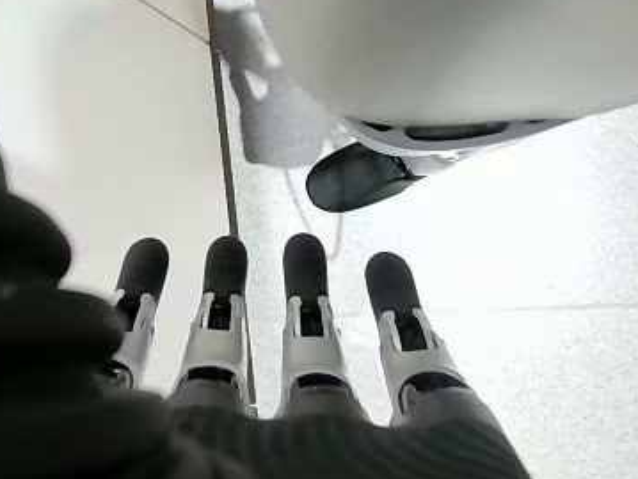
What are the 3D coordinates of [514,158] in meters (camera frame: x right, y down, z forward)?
(0.191, -0.083, 0.582)

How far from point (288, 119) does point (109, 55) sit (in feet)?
0.93

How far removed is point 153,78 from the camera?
1.289ft

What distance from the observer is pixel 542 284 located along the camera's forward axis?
0.59 metres

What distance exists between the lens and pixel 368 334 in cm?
61.5

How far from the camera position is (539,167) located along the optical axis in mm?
581

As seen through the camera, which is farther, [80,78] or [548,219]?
[548,219]

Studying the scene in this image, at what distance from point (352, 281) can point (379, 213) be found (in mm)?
76

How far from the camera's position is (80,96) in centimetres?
29.8

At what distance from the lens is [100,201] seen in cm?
31.3

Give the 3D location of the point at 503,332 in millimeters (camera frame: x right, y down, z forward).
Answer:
(175, 85, 603)

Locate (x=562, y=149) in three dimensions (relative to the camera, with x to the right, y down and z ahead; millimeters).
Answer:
(233, -91, 577)

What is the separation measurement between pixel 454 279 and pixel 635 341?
0.533 ft

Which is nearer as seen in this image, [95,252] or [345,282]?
[95,252]

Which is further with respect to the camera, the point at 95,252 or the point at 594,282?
the point at 594,282

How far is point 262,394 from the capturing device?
0.62m

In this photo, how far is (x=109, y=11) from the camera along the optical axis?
0.33 meters

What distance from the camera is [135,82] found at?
1.199 feet

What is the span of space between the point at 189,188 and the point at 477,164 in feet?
0.98

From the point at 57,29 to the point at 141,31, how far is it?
104 millimetres

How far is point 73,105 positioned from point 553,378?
51.2 cm
